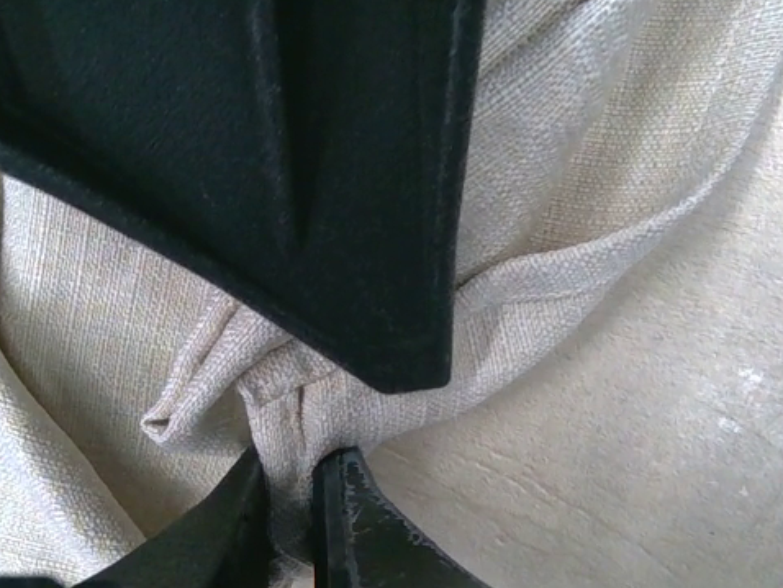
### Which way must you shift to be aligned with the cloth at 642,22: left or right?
That's right.

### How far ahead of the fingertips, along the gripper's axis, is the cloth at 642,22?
Estimated 4.3 cm.

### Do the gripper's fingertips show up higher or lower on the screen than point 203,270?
The gripper's fingertips are lower in the 2D image.

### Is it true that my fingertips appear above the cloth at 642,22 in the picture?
No.

